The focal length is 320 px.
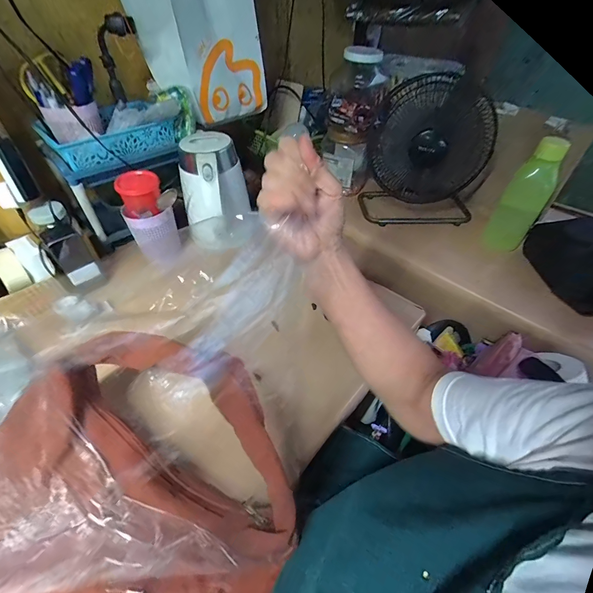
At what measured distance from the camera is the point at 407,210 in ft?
2.979

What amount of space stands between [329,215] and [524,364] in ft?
1.551

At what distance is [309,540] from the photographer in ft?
1.068

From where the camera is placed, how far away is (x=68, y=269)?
1.967 feet

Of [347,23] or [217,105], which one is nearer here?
[217,105]

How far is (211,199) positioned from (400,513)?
22.44 inches

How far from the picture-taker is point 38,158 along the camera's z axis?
0.695 m

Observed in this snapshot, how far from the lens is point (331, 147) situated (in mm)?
917

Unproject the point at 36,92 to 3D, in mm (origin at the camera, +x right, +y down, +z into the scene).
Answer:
(-475, -373, 581)

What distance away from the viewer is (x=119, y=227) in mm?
767

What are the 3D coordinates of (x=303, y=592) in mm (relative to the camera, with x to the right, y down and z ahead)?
(6, 255, 274)

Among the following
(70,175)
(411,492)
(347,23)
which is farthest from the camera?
(347,23)

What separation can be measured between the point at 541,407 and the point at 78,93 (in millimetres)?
833

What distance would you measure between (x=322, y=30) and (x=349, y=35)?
24.3cm

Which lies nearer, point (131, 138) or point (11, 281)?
point (11, 281)

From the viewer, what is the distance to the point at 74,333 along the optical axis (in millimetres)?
567

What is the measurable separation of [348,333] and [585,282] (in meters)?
0.602

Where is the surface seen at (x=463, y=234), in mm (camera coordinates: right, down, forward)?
(464, -173, 885)

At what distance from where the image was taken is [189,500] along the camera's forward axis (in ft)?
1.213

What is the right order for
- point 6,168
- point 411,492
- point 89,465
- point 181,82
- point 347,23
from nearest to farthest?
1. point 411,492
2. point 89,465
3. point 6,168
4. point 181,82
5. point 347,23

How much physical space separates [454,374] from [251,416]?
0.223 meters

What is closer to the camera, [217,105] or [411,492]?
[411,492]

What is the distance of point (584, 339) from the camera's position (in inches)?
24.64
